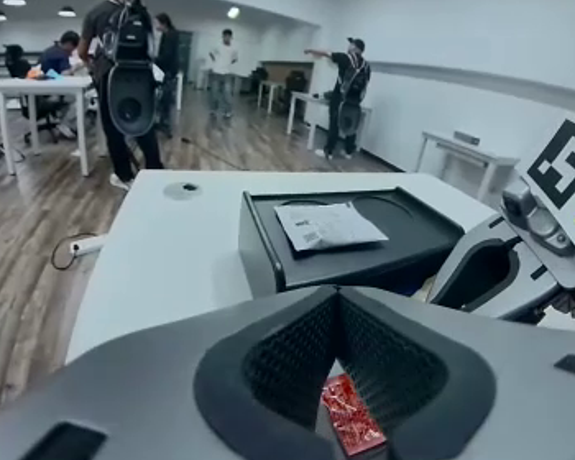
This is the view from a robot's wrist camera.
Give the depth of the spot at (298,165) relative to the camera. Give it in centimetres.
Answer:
Around 276.9cm.
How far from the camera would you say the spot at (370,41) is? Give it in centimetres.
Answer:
Around 277.1cm.
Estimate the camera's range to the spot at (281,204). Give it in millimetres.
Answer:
Around 288mm.
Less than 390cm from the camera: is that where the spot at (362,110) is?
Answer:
Yes.
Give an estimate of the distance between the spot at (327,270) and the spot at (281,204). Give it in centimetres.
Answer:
Around 11.0cm.
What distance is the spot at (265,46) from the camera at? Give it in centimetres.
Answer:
Around 443.1cm.
